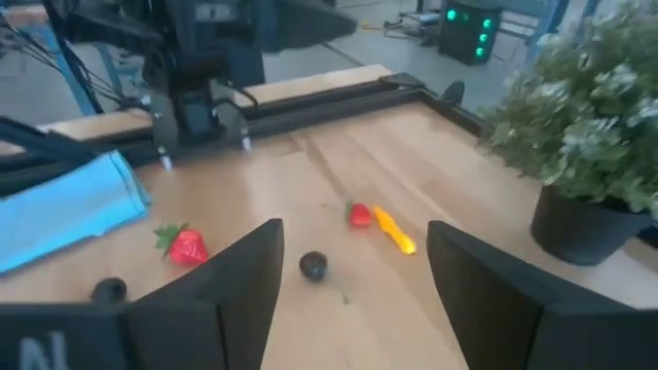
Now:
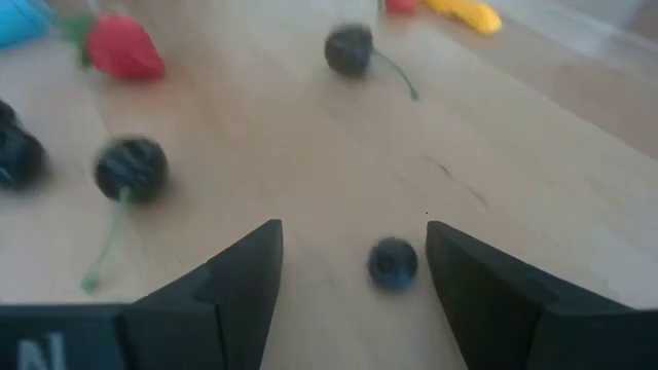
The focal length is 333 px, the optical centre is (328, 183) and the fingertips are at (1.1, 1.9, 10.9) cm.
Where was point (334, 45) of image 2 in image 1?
[304, 263]
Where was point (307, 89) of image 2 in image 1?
[286, 287]
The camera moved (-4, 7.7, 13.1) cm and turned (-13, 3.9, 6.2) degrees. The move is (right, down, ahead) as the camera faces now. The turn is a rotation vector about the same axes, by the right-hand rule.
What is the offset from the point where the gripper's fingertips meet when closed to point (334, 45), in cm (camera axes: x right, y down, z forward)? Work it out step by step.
In image 1: (304, 263)
Lens distortion: small
Without the rotation = (304, 263) rotated by (13, -3.9, -6.2) degrees = (287, 190)
Parallax in y = 190 - 45 = 145 px
Pixels from centre = 190 - 183 = 7 px
Depth = (focal length · move down - pixels from centre · move ahead) / parallax = (333 · 7.7 - 7 · 13.1) / 145 = (2564.1 - 91.7) / 145 = 2472.4 / 145 = 17.1 cm
Right of the camera = (x - centre x) · depth / focal length = (334 - 328) · 17.1 / 333 = 0.3 cm
Down from the camera = (y - centre y) · depth / focal length = (45 - 183) · 17.1 / 333 = -7.1 cm
From the fingertips = (right, down, depth) - fingertips = (0.3, -7.1, 17.1) - (1.1, 1.9, 10.9) = (-0.8, -9.0, 6.2) cm
Would closing now pinch that exact spot? no
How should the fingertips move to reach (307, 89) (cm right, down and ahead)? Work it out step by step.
In image 1: (286, 287)
Lens distortion: small
Without the rotation = (286, 287) rotated by (13, -3.9, -6.2) degrees = (272, 214)
Parallax in y = 214 - 89 = 125 px
Pixels from centre = 214 - 183 = 31 px
Depth = (focal length · move down - pixels from centre · move ahead) / parallax = (333 · 7.7 - 31 · 13.1) / 125 = (2564.1 - 406.1) / 125 = 2158 / 125 = 17.3 cm
Right of the camera = (x - centre x) · depth / focal length = (307 - 328) · 17.3 / 333 = -1.1 cm
Down from the camera = (y - centre y) · depth / focal length = (89 - 183) · 17.3 / 333 = -4.9 cm
From the fingertips = (right, down, depth) - fingertips = (-1.1, -4.9, 17.3) - (1.1, 1.9, 10.9) = (-2.2, -6.8, 6.4) cm
Would closing now pinch that exact spot? no
